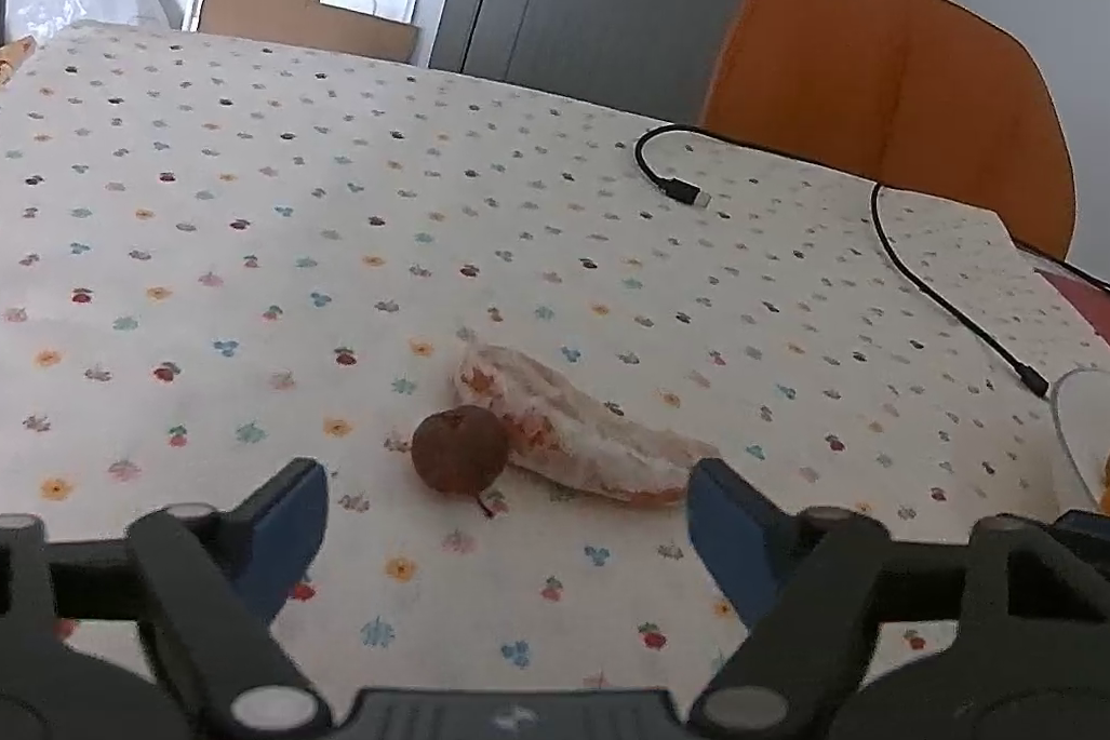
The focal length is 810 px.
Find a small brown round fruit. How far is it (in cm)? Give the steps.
Pixel: (456, 451)
Opposite edges: (411, 451), (508, 451)
Size in pixels = 508 - 411 = 97 px
Physical size ≈ 2.6 cm
Distance from the camera = focal length · physical size / size in pixels = 810 · 2.6 / 97 = 21.7 cm
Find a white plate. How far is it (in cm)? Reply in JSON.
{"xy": [1099, 407], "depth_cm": 31.1}
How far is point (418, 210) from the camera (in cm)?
33.8
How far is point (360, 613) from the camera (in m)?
0.17
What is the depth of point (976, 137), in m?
0.76
